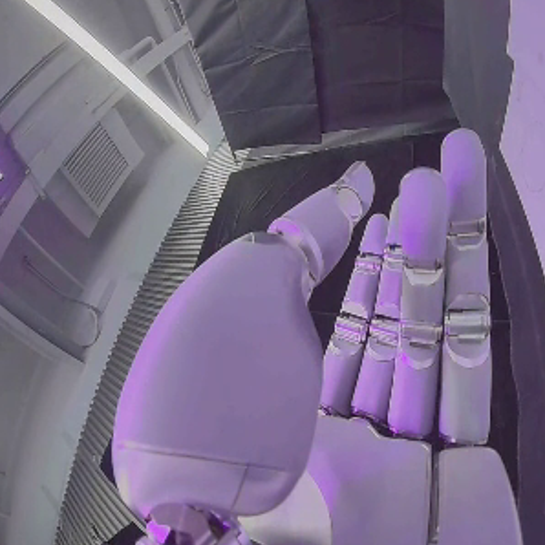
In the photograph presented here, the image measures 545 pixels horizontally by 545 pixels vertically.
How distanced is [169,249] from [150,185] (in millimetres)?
852

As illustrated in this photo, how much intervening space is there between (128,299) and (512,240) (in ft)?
5.321

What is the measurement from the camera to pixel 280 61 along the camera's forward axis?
1095 millimetres

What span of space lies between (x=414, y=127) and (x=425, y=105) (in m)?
0.116

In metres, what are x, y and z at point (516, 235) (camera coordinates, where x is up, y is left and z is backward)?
(0.039, -0.309, -0.219)

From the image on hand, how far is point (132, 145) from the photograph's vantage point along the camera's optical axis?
1852 millimetres

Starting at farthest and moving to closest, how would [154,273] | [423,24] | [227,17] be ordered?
1. [154,273]
2. [227,17]
3. [423,24]

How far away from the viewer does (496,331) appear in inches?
21.43

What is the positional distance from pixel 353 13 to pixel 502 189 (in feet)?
3.118

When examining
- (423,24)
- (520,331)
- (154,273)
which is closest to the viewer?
(520,331)

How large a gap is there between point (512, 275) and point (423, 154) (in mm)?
899

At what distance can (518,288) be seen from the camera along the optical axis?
0.698 ft

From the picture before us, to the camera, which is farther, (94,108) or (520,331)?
(94,108)

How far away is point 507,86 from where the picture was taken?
0.207m

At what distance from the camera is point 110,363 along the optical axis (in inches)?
45.54

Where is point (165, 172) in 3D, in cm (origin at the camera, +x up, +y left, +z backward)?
(69.3, 94.8, -203.2)

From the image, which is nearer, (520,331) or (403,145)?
(520,331)

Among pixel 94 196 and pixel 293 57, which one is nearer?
pixel 293 57

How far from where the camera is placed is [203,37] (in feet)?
3.700

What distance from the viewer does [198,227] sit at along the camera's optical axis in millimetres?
1411

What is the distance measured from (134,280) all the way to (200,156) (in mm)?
1010

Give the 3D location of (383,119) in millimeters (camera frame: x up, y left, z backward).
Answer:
(624, -547, -1086)

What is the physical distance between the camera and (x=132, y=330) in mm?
1205
